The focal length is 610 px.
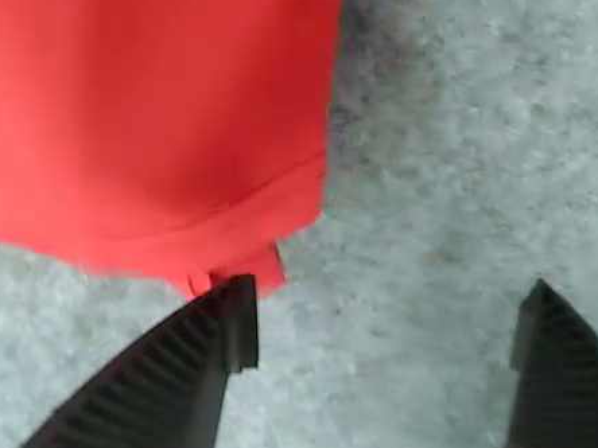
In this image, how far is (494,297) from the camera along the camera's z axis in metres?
0.18

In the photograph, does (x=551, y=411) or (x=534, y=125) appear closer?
(x=551, y=411)

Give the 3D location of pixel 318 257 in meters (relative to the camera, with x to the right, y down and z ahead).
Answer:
(0.006, 0.010, 0.179)

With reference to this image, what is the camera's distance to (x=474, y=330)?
183 mm

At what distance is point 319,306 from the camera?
0.18 metres

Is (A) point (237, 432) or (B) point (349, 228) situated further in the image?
(A) point (237, 432)

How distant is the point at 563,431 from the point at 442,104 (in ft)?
0.31

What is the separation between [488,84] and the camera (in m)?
0.16

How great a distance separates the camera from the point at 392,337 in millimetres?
185

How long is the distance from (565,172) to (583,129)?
1.2cm

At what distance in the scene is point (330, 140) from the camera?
0.548 feet

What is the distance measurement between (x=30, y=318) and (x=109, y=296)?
2.7cm

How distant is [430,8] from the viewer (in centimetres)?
15.4

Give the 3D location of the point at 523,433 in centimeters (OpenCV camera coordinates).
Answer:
(3.2, 3.0, 9.0)

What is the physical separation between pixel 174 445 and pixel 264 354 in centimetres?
10.3

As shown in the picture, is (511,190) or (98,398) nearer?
(98,398)

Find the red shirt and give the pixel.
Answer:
(90, 69)

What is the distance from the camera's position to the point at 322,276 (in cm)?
18.0
